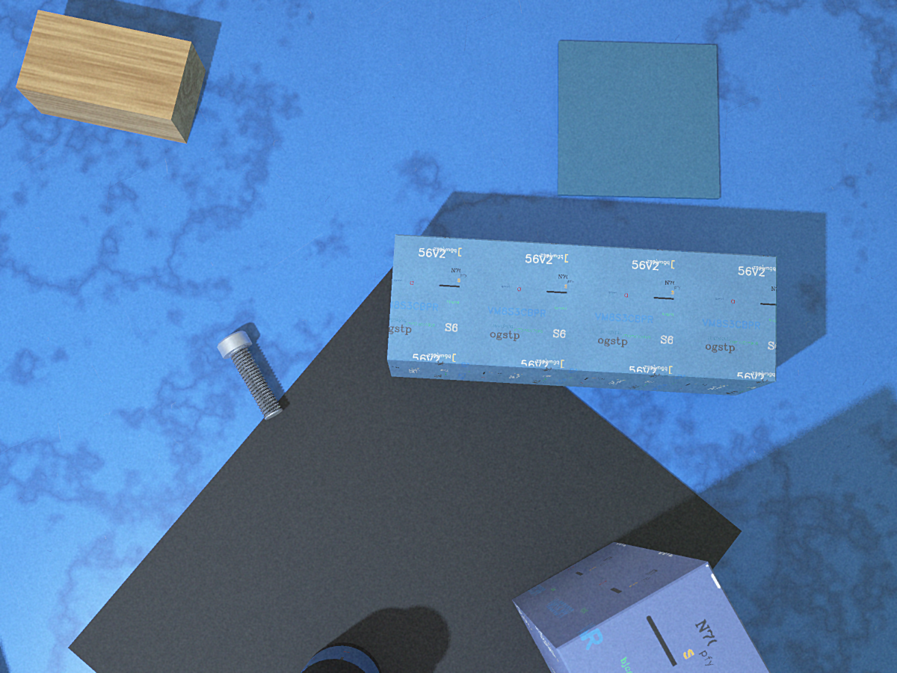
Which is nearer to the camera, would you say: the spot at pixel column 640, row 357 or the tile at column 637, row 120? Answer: The spot at pixel column 640, row 357
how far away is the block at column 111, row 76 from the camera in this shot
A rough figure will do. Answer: About 61 cm
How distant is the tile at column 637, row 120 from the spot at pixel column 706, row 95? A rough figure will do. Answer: About 5 cm
